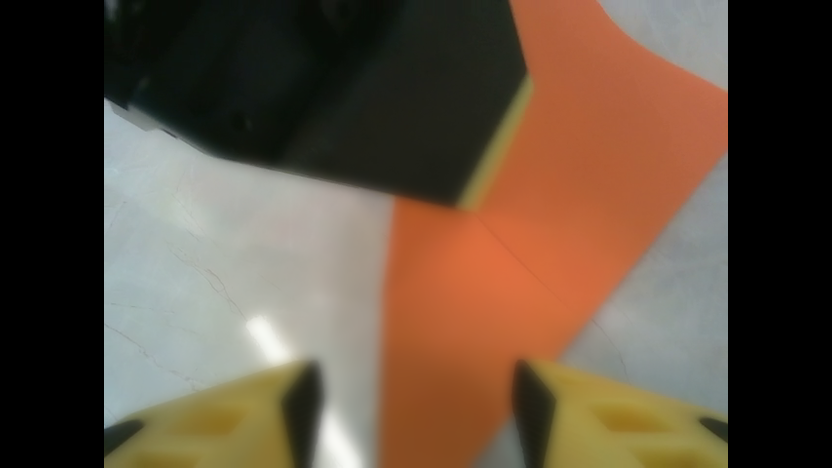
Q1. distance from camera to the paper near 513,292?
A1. 13.2 cm

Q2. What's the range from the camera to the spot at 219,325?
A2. 15.2 cm

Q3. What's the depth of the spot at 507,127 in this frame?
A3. 8.5 cm

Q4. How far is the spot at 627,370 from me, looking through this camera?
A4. 11.8 cm

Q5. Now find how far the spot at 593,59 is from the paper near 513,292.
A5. 9.8 cm

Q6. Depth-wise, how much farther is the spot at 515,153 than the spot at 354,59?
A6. 8.5 cm

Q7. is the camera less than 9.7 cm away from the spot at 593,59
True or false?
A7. false

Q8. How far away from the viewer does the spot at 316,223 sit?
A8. 15.8 cm

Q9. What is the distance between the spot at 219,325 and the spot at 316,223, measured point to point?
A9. 5.6 cm

